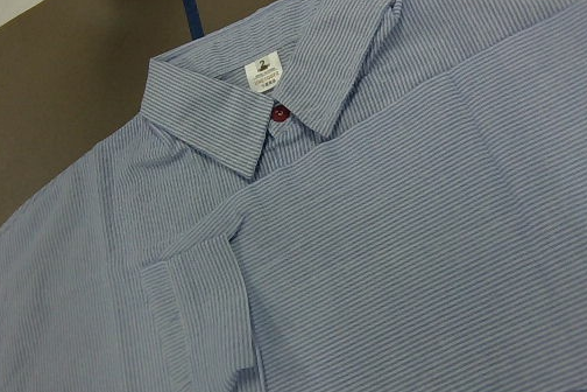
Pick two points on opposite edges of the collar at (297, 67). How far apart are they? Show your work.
Actual size ≈ 15.6 cm
Edge pixels: (172, 132), (378, 27)
Apparent size = sqrt((378 - 172)^2 + (132 - 27)^2) = 231 px
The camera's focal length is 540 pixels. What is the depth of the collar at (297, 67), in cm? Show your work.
Distance from the camera = focal length * actual size / apparent size = 540 * 15.6 / 231 = 36.5 cm
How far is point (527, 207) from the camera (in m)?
0.283
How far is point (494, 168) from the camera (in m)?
0.295
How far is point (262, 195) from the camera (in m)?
0.339
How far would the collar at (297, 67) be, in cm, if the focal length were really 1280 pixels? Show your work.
Distance from the camera = focal length * actual size / apparent size = 1280 * 15.6 / 231 = 86.4 cm
